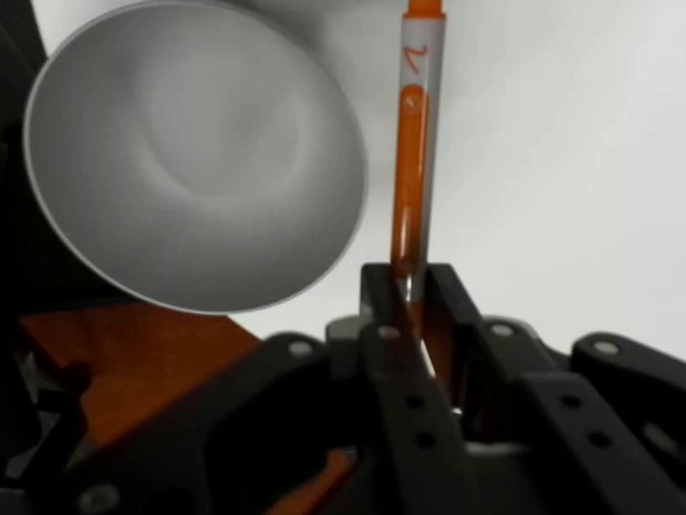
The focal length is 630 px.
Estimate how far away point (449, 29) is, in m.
0.327
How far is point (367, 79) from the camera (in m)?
0.345
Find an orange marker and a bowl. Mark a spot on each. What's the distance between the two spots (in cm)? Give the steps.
Orange marker: pixel (421, 20), depth: about 14.7 cm
Bowl: pixel (194, 142), depth: about 37.7 cm
Offset across the image: about 9.0 cm
Depth offset = 37.7 - 14.7 = 23.0 cm
Distance = sqrt(offset across the image^2 + depth offset^2) = sqrt(9.0^2 + 23.0^2) = 24.7 cm
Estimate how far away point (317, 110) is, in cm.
34.8
